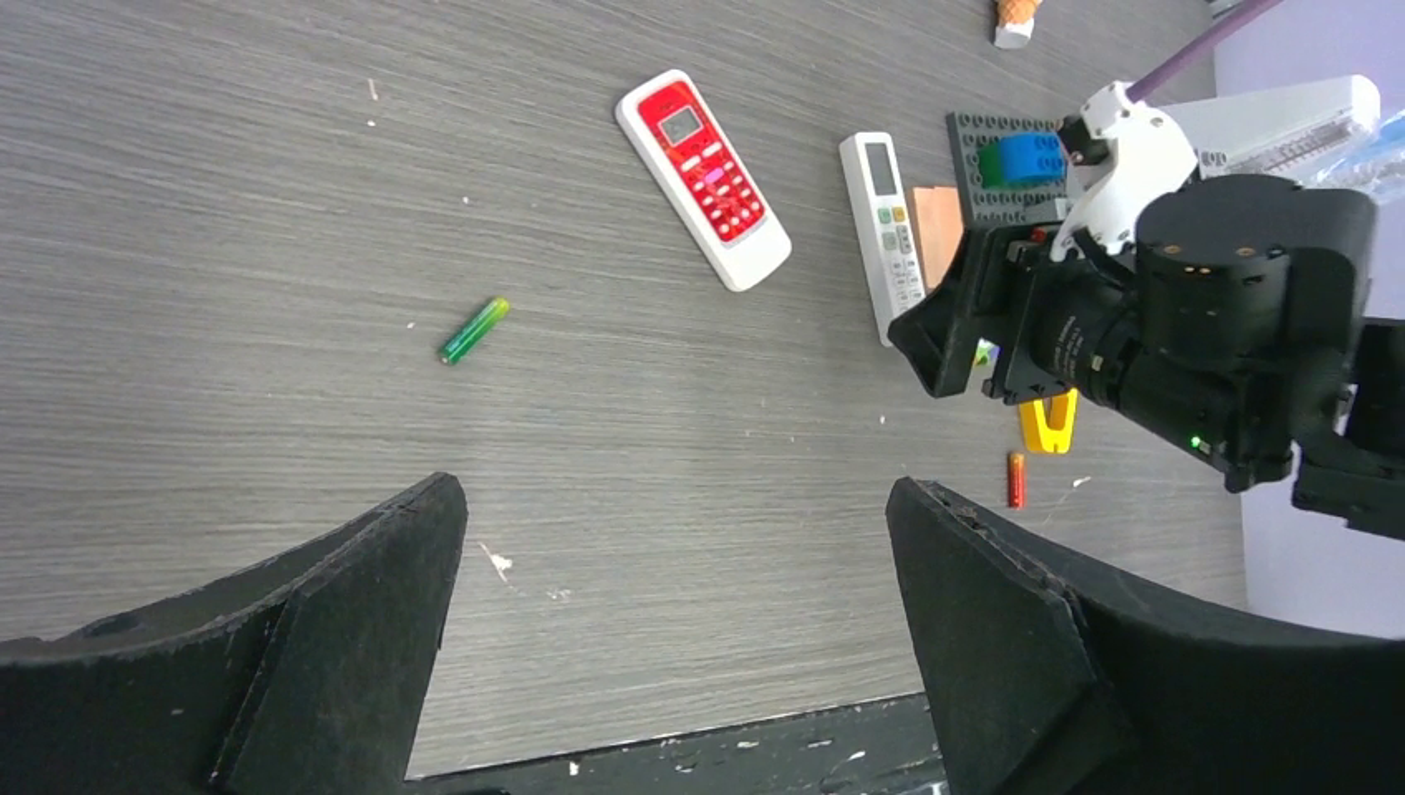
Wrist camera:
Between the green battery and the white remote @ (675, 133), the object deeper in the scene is the white remote.
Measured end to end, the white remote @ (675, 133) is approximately five inches.
